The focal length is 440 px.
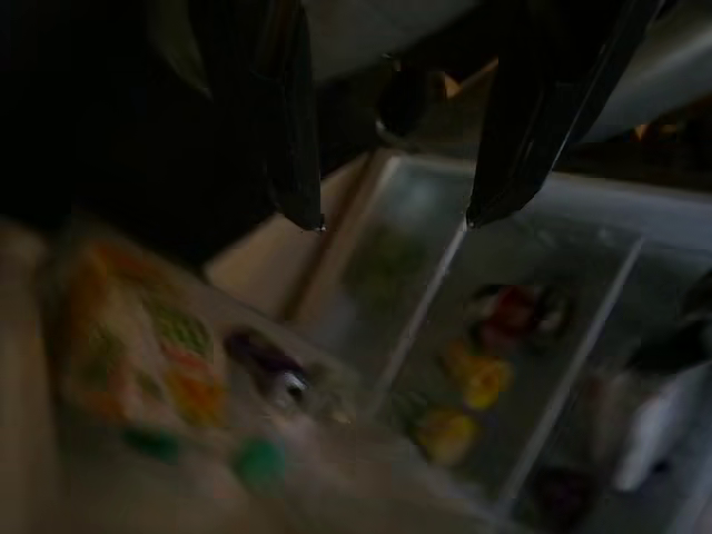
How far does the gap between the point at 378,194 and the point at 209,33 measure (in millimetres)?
813

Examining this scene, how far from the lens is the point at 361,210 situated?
880 mm

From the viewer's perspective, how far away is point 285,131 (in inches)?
3.00

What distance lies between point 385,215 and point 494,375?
1.154ft

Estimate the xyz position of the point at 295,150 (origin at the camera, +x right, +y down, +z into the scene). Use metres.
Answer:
(-0.011, -0.023, 0.080)

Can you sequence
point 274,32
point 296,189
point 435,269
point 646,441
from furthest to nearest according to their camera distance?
point 435,269 → point 646,441 → point 296,189 → point 274,32

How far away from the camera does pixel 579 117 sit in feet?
0.24

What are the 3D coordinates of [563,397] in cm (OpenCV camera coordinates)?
(29.2, 17.5, 62.1)

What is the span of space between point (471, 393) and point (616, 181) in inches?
14.44

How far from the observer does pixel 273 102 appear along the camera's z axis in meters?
0.07

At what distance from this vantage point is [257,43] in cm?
6.6

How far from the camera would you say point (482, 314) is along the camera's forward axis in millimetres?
721

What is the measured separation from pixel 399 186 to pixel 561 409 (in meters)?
0.47

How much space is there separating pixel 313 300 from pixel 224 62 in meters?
0.82

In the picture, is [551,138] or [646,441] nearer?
[551,138]

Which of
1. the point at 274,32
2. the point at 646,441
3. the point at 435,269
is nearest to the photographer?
the point at 274,32

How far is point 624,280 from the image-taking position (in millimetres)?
650

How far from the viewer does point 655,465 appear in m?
0.54

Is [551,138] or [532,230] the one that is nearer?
[551,138]

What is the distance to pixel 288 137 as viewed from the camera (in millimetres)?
77

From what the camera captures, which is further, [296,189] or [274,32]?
[296,189]

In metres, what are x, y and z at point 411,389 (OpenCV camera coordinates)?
(0.090, 0.196, 0.746)
